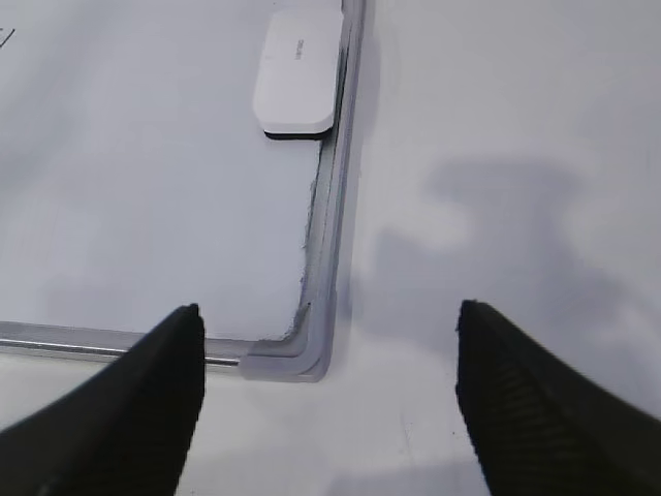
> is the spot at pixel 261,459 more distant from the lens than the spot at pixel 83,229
no
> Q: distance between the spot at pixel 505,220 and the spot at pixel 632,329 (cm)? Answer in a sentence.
Measured in 3D, the distance from the spot at pixel 505,220 to the spot at pixel 632,329 is 10.1 cm.
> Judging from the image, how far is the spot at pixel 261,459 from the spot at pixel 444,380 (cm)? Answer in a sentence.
From the spot at pixel 261,459 to the spot at pixel 444,380 it is 11.4 cm.
